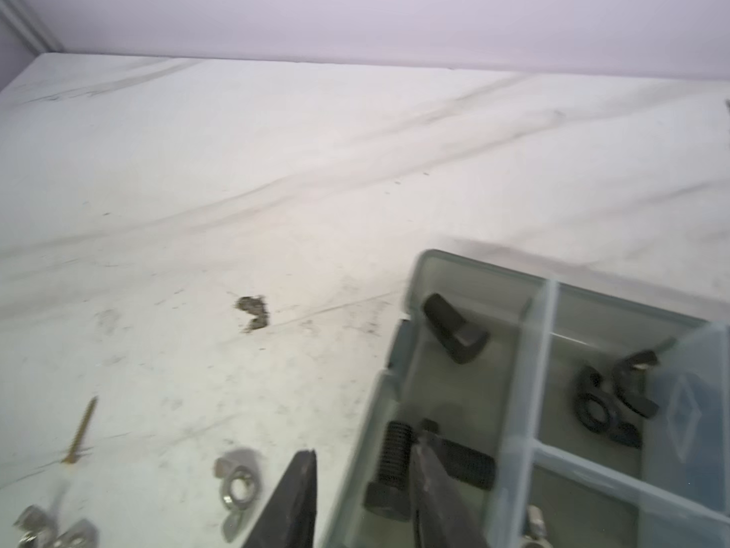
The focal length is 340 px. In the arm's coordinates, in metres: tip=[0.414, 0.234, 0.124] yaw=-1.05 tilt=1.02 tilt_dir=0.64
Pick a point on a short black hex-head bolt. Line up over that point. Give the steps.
Short black hex-head bolt: at (387, 494)
Where the gripper would land: (388, 475)
Gap right in the image ≈ 0.000 m
Gap up in the image ≈ -0.007 m
Image right, in the arm's axes = (cos(yaw), sin(yaw)) = (cos(-1.05), sin(-1.05)) = (0.498, -0.867)
Image up, in the arm's axes = (-sin(yaw), cos(yaw)) = (0.867, 0.498)
Move = gap right · image right + gap up · image up = 0.000 · (0.498, -0.867) + (-0.007) · (0.867, 0.498) = (-0.006, -0.003) m
Target = tip + move = (0.414, 0.234) + (-0.006, -0.003) = (0.408, 0.231) m
Length of the move = √((-0.006)² + (-0.003)²) = 0.007 m
Lined up before moving (within 0.02 m)? 0.007 < 0.02, so yes
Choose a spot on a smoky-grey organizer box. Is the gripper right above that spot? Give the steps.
Smoky-grey organizer box: at (664, 502)
Where the gripper would land: (388, 475)
Gap right in the image ≈ 0.103 m
Gap up in the image ≈ -0.009 m
Image right, in the arm's axes = (cos(yaw), sin(yaw)) = (cos(-1.05), sin(-1.05)) = (0.498, -0.867)
Image up, in the arm's axes = (-sin(yaw), cos(yaw)) = (0.867, 0.498)
Move = gap right · image right + gap up · image up = 0.103 · (0.498, -0.867) + (-0.009) · (0.867, 0.498) = (0.043, -0.094) m
Target = tip + move = (0.414, 0.234) + (0.043, -0.094) = (0.457, 0.140) m
Length of the move = √(0.043² + (-0.094)²) = 0.103 m
Lined up (within 0.02 m)? 0.103 ≥ 0.02, so no
